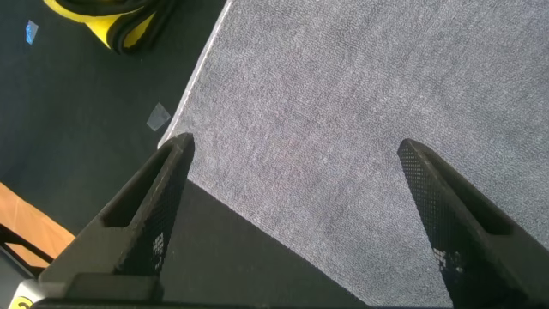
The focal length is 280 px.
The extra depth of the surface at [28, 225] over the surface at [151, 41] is 13.6 cm.
